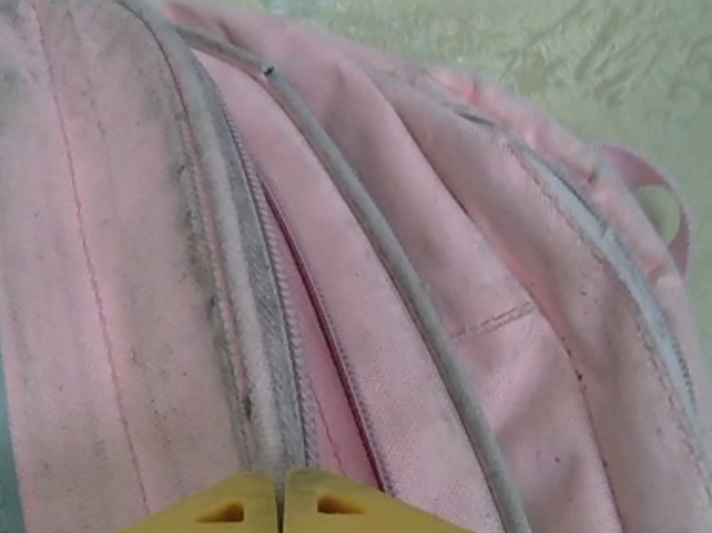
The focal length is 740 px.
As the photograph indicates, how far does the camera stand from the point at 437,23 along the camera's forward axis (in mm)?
282

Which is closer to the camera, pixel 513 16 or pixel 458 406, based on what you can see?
pixel 458 406

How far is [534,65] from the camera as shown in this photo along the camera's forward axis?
276 millimetres

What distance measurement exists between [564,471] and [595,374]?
0.022m

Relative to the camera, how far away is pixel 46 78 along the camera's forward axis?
0.176 m

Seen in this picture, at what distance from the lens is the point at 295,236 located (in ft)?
0.557

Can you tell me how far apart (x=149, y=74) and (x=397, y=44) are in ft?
0.424

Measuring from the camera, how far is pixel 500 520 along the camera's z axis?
0.508 ft

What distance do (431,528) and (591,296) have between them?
4.07 inches

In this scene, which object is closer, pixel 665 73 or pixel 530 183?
pixel 530 183

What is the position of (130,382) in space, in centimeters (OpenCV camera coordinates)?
(-4.7, 2.4, 15.0)

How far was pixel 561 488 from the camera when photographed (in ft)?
0.541

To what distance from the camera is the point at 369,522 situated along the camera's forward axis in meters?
0.078

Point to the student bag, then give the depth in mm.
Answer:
(149, 277), 155 mm

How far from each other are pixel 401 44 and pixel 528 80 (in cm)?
4.8

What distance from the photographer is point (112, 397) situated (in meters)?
0.149

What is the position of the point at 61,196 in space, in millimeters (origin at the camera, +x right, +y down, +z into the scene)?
(-68, -16, 164)
